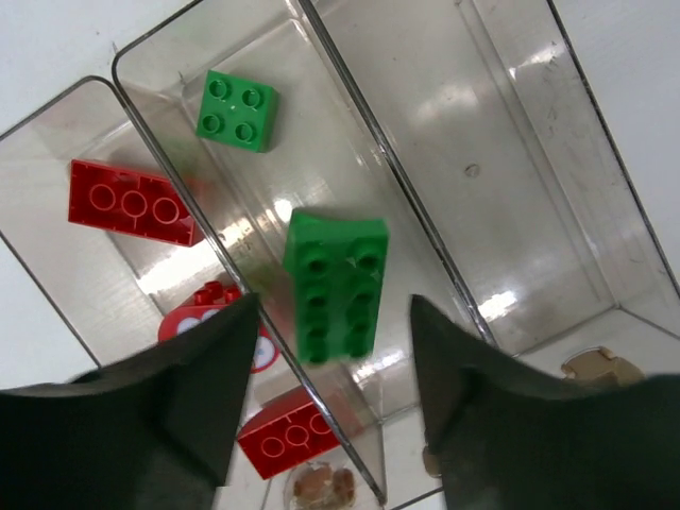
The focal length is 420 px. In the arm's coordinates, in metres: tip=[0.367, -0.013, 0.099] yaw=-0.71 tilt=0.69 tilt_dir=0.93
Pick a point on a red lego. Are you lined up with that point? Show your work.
Red lego: pixel (125, 201)
Where the gripper would land if it went straight down: (341, 280)
Error right in the image ≈ -0.107 m
Error up in the image ≈ 0.034 m
Image right, in the arm's axes = (cos(yaw), sin(yaw)) = (cos(-0.71), sin(-0.71)) = (0.758, -0.652)
Image up, in the arm's axes = (-sin(yaw), cos(yaw)) = (0.652, 0.758)
Move = error right · image right + error up · image up = -0.107 · (0.758, -0.652) + 0.034 · (0.652, 0.758) = (-0.059, 0.096) m
New position = tip + move = (0.367, -0.013) + (-0.059, 0.096) = (0.308, 0.083) m
Distance to move = √((-0.059)² + 0.096²) = 0.113 m
Lined up (within 0.02 m)? 0.113 ≥ 0.02, so no
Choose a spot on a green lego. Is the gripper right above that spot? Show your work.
Green lego: pixel (237, 116)
Where the gripper would land if it went straight down: (341, 280)
Error right in the image ≈ -0.051 m
Error up in the image ≈ 0.073 m
Image right, in the arm's axes = (cos(yaw), sin(yaw)) = (cos(-0.71), sin(-0.71)) = (0.758, -0.652)
Image up, in the arm's axes = (-sin(yaw), cos(yaw)) = (0.652, 0.758)
Move = error right · image right + error up · image up = -0.051 · (0.758, -0.652) + 0.073 · (0.652, 0.758) = (0.009, 0.089) m
New position = tip + move = (0.367, -0.013) + (0.009, 0.089) = (0.376, 0.076) m
Distance to move = √(0.009² + 0.089²) = 0.089 m
Lined up (within 0.02 m)? 0.089 ≥ 0.02, so no
